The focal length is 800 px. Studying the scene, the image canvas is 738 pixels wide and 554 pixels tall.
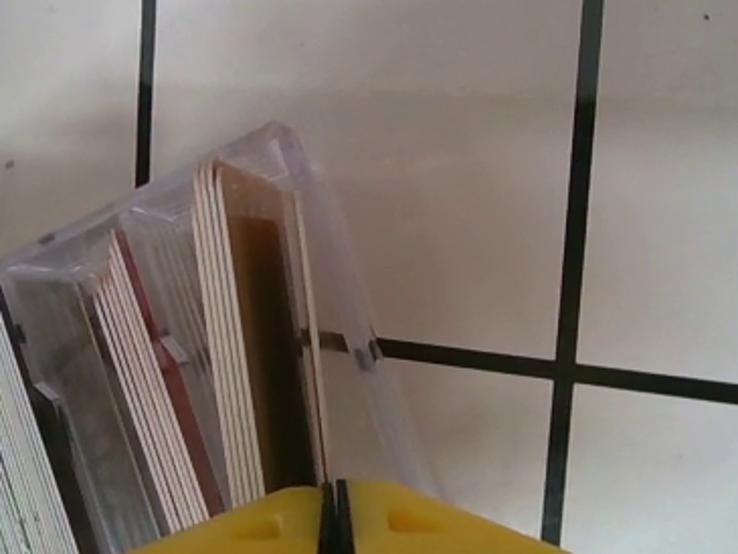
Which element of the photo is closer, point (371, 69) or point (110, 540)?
point (110, 540)

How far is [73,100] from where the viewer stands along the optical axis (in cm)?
19.1

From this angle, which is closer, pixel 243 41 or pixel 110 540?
pixel 110 540

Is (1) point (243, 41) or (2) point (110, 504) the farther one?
(1) point (243, 41)

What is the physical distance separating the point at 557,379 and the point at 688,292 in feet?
0.099

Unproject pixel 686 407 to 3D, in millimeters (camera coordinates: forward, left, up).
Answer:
(158, -61, -25)

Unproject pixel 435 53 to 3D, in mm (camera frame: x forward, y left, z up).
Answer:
(163, -14, 46)

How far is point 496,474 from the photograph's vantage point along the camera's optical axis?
0.171m

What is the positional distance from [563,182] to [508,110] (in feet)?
0.059

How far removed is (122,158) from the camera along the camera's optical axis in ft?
0.619

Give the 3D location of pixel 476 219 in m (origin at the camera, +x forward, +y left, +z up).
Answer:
(0.165, -0.022, 0.012)

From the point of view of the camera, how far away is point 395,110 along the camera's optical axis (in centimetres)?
16.8

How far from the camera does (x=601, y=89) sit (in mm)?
155

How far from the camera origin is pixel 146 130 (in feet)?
0.609

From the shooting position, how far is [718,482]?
0.158m

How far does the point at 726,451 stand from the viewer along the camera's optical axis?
0.515ft

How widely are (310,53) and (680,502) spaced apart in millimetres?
118

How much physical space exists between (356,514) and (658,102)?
10.7cm

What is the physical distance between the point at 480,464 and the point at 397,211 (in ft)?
0.183

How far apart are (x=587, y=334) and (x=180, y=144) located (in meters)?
0.099

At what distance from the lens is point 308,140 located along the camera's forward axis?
0.174 m

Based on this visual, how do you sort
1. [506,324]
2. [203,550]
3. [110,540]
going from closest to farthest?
[203,550]
[110,540]
[506,324]

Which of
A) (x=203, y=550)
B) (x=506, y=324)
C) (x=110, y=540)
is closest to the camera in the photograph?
(x=203, y=550)
